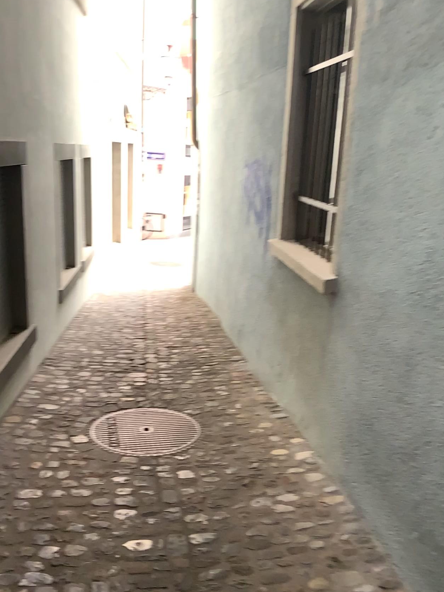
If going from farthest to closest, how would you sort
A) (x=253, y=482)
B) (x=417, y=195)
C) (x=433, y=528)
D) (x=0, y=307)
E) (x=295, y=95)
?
(x=295, y=95), (x=0, y=307), (x=253, y=482), (x=417, y=195), (x=433, y=528)

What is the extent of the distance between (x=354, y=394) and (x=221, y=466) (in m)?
0.85

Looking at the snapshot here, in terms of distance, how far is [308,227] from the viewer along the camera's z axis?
399 centimetres

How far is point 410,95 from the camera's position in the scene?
223 centimetres

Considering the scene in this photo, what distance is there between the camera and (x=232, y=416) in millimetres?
3774

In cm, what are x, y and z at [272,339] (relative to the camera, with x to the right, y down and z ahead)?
(37, 32, 418)

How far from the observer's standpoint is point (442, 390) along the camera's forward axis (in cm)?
193

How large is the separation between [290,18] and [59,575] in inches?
143

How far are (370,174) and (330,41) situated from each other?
5.64 ft

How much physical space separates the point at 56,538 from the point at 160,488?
0.60 m

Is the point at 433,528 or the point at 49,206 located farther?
the point at 49,206

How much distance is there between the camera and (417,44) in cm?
216

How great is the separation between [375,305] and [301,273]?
73 cm

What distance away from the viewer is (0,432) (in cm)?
329

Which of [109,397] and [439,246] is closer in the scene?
[439,246]

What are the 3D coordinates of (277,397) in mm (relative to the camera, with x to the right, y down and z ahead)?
(395, 729, 4033)

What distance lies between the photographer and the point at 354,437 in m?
2.69

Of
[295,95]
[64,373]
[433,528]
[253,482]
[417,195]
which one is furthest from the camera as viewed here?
[64,373]

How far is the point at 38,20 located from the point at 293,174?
218 cm

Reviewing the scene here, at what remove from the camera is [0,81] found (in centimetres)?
311

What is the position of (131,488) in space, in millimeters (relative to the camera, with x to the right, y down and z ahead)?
(-454, 960, 2814)

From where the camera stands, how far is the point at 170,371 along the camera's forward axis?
15.3 ft

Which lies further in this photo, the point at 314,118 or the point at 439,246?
the point at 314,118
